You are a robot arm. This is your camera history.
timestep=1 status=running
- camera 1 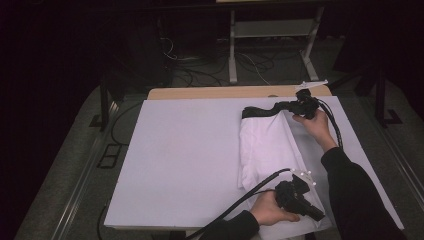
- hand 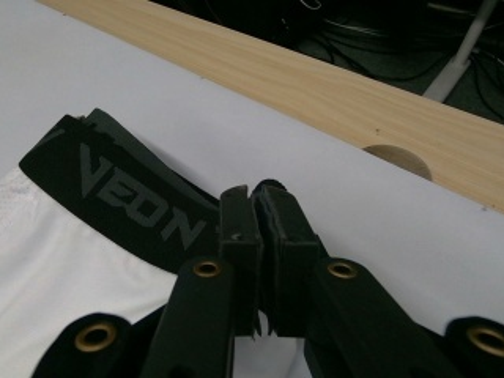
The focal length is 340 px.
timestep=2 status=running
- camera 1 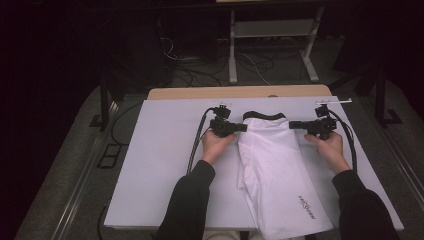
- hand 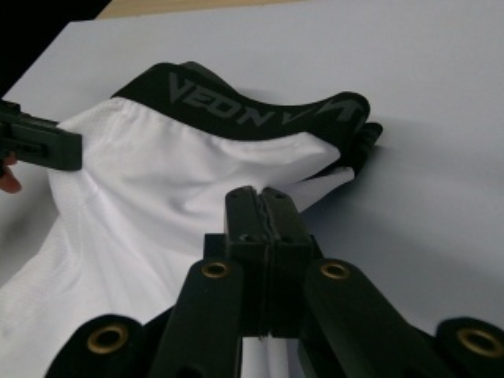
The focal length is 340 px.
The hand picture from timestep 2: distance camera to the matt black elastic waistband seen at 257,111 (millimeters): 187
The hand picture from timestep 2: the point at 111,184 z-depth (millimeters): 180
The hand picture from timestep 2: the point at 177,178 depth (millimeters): 168
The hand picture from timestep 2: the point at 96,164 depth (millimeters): 185
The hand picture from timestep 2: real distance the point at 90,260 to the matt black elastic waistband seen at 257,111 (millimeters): 136
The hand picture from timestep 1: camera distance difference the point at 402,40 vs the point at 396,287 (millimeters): 1214
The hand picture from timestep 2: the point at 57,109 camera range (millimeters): 377
